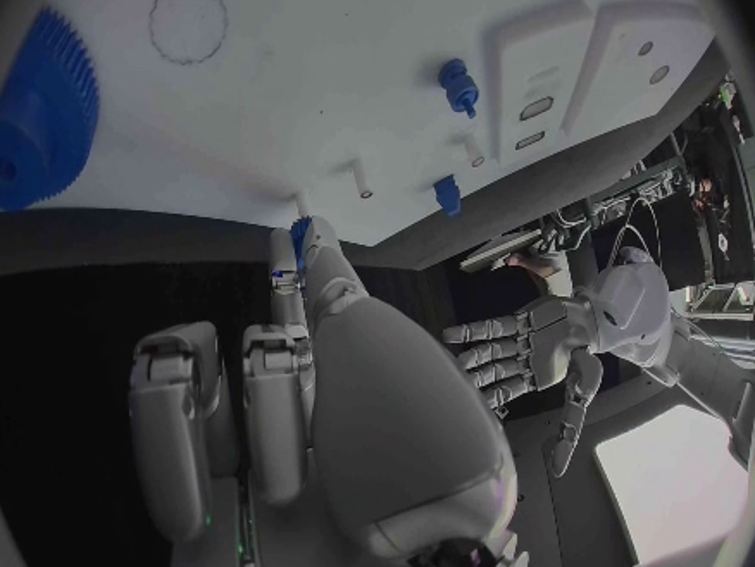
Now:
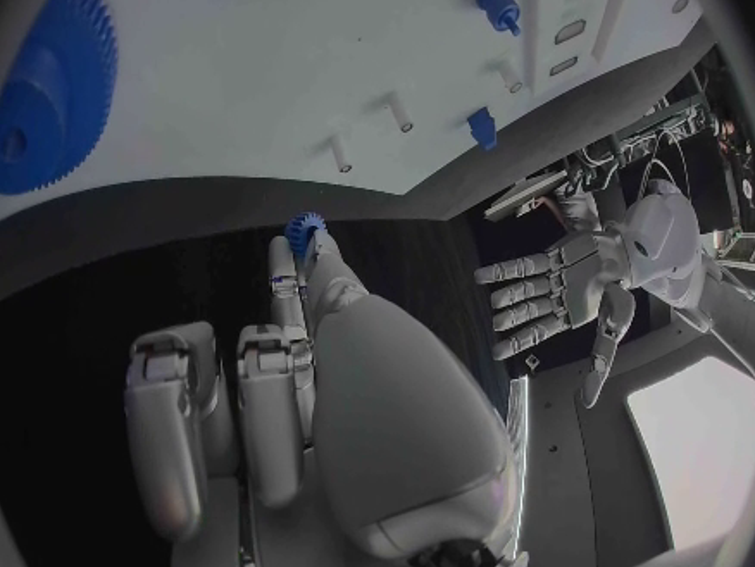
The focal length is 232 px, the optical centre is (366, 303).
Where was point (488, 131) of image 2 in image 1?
[452, 198]
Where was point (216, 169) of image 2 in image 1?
[188, 209]
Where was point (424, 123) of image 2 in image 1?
[386, 189]
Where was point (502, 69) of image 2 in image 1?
[466, 142]
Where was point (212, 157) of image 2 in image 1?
[185, 198]
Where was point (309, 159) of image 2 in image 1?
[276, 209]
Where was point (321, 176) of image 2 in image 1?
[288, 225]
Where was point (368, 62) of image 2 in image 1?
[330, 132]
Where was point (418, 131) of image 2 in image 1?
[379, 197]
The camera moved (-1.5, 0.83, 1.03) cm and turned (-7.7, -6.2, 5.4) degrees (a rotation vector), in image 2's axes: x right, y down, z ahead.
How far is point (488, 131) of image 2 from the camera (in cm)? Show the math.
Match in image 1: (452, 198)
Lens distortion: too large to triangulate
Estimated depth ~ 15.1 cm
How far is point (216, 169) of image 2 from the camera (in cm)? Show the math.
Match in image 1: (188, 209)
Lens distortion: too large to triangulate
Estimated depth ~ 10.1 cm
